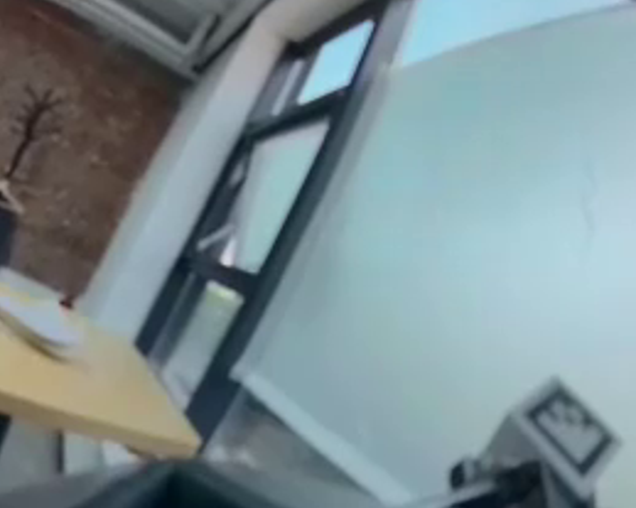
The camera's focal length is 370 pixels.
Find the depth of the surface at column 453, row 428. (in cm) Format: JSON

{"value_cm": 78.6}

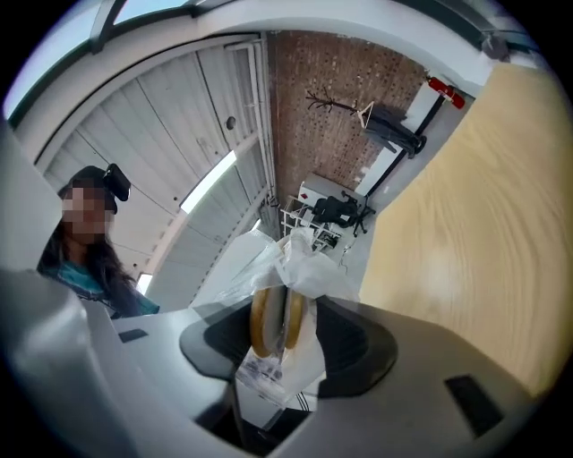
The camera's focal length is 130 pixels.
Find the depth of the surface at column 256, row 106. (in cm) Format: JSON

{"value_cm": 172.1}

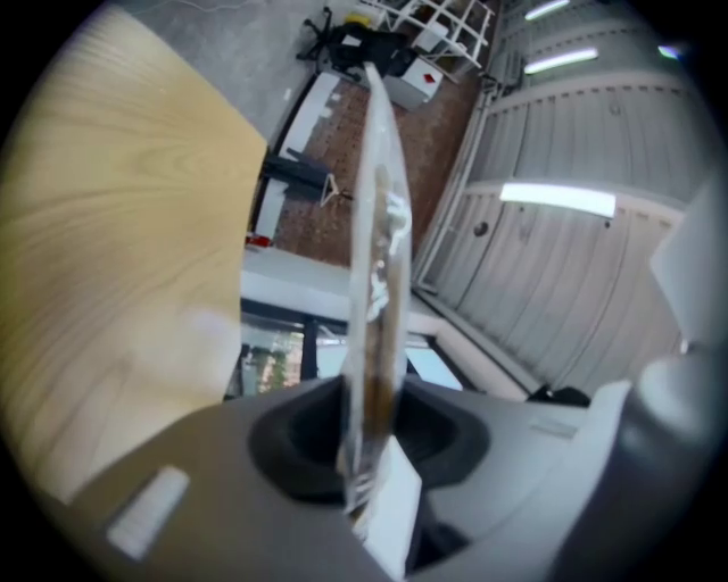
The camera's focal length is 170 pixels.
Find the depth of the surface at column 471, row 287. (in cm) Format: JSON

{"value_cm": 207.6}

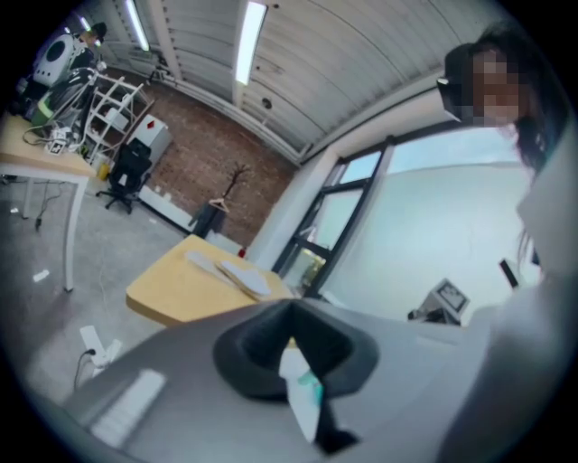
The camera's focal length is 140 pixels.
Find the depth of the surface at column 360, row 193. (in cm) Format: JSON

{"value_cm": 138.3}

